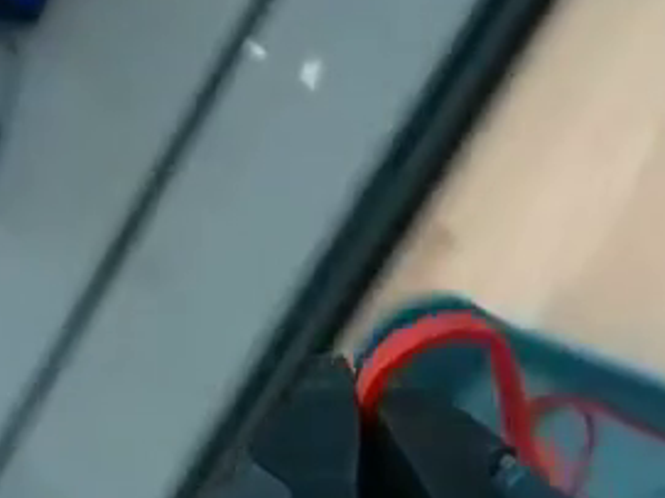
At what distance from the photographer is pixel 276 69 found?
159.4 centimetres

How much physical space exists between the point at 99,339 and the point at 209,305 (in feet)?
1.022

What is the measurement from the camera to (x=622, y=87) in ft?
0.939

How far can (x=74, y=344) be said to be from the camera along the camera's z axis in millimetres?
1706

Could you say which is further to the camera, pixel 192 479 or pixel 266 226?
pixel 266 226

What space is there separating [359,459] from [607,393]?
0.643ft

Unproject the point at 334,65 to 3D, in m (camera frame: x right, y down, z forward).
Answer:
(0.002, -0.346, 1.511)

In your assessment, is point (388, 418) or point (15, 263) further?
point (15, 263)

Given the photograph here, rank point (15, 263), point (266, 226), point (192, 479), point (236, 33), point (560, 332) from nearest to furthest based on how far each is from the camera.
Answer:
1. point (560, 332)
2. point (192, 479)
3. point (266, 226)
4. point (236, 33)
5. point (15, 263)

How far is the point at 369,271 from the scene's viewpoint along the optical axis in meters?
0.314

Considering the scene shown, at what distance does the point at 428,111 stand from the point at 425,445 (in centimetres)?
25.0

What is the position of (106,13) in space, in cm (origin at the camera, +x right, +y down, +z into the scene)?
(-57.8, -60.1, 200.7)

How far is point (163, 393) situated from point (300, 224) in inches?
16.89

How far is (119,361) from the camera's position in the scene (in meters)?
1.612

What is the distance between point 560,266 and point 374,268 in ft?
0.237

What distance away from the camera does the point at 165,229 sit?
164.5cm

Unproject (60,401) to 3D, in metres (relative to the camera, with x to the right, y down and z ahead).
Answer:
(-0.592, 0.331, 1.682)

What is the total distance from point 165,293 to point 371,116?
546 millimetres

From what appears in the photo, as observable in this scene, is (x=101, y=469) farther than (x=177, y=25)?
No

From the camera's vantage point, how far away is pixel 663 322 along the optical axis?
25.5 centimetres

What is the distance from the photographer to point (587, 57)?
29.7 cm

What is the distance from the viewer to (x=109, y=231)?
1.749 metres

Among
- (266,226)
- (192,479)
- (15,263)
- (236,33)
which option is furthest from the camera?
(15,263)
